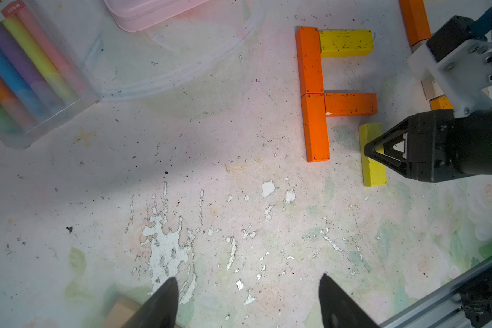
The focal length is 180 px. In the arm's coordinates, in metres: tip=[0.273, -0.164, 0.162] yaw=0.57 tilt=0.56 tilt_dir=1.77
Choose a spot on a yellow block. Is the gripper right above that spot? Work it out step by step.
Yellow block: at (345, 43)
Going straight down, the gripper lands at: (222, 223)
Offset right in the image ≈ 0.175 m
Offset up in the image ≈ 0.239 m
Image right, in the arm's axes = (cos(yaw), sin(yaw)) = (cos(0.57), sin(0.57)) = (0.842, 0.540)
Image up, in the arm's axes = (-sin(yaw), cos(yaw)) = (-0.540, 0.842)
Move = offset right · image right + offset up · image up = 0.175 · (0.842, 0.540) + 0.239 · (-0.540, 0.842) = (0.018, 0.296) m
New position = tip + move = (0.273, -0.164) + (0.018, 0.296) = (0.291, 0.132) m
Length of the move = √(0.018² + 0.296²) = 0.297 m
Lined up (within 0.02 m)? 0.297 ≥ 0.02, so no
